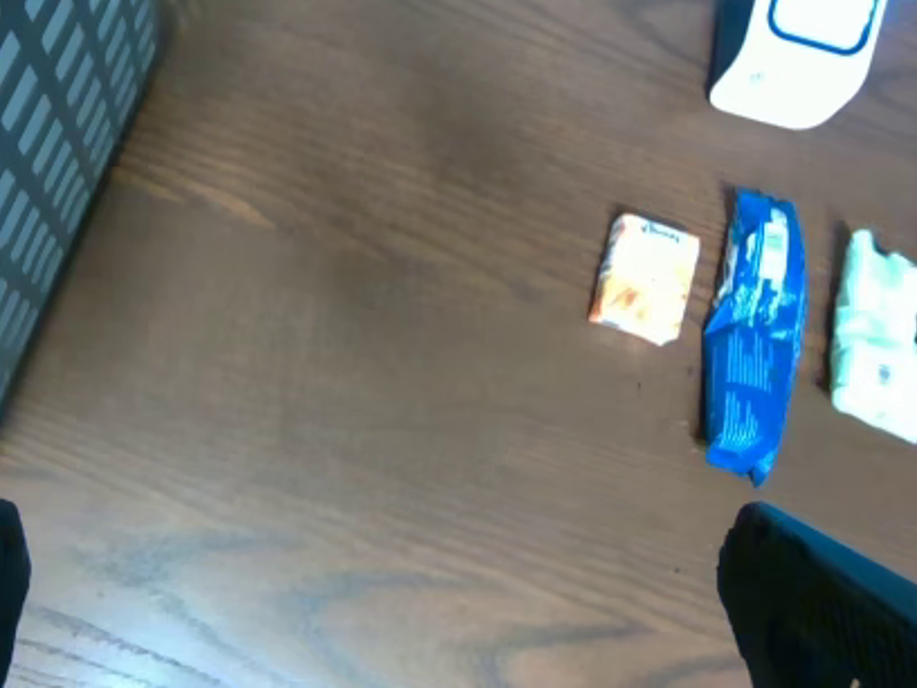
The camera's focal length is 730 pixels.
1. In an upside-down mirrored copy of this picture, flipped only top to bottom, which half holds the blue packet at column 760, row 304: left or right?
right
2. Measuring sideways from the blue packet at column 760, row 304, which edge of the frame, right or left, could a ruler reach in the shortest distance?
right
